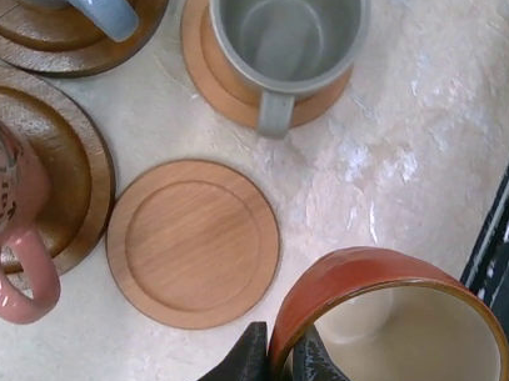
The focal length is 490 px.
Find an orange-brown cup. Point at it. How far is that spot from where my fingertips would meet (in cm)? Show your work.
Where the fingertips would meet: pixel (283, 332), depth ~ 14.8 cm
Orange-brown cup: pixel (424, 299), depth ~ 16.3 cm
Ahead = object depth - fingertip depth = 16.3 - 14.8 = 1.5 cm
Right of the fingertips ~ 4.6 cm
Down from the fingertips ~ -0.8 cm
Total distance = sqrt(ahead**2 + right**2 + down**2) = sqrt(1.5**2 + 4.6**2 + (-0.8)**2) = 4.9 cm
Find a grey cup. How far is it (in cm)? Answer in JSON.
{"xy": [288, 5], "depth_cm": 24.0}
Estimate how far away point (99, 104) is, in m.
0.245
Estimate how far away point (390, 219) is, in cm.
27.5
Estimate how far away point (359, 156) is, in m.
0.269
